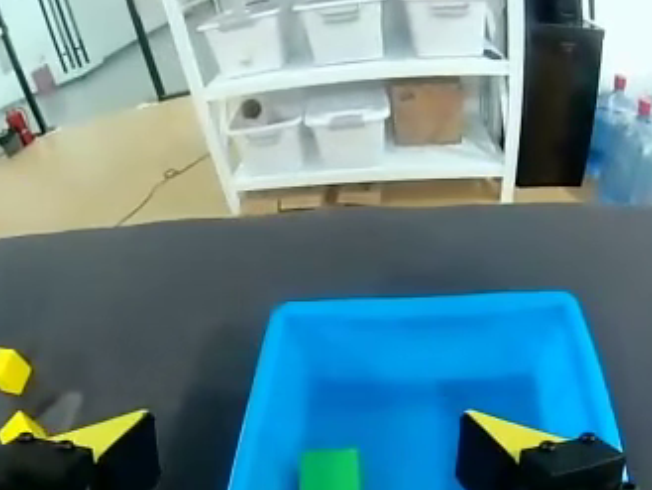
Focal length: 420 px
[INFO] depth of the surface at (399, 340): 223 millimeters
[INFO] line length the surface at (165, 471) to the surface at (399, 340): 173 millimeters
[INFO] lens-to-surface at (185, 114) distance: 2781 millimeters
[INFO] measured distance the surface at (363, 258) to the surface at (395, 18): 1239 millimeters
